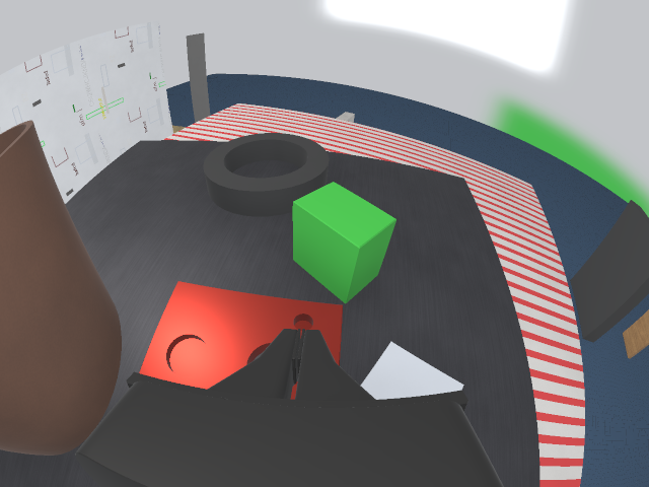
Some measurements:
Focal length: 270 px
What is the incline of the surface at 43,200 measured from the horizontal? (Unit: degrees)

89

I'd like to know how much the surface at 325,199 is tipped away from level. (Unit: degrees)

0

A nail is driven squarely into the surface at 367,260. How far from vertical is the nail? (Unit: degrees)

90

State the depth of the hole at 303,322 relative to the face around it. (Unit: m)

0.007

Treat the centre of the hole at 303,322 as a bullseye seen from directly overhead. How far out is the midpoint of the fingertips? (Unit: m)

0.016

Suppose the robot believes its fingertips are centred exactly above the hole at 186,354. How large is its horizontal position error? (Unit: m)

0.058

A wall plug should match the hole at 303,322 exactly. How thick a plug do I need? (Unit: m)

0.010

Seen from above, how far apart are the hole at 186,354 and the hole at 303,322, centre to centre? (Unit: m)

0.063

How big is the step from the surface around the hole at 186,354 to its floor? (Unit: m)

0.005

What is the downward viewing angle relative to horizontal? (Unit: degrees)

45

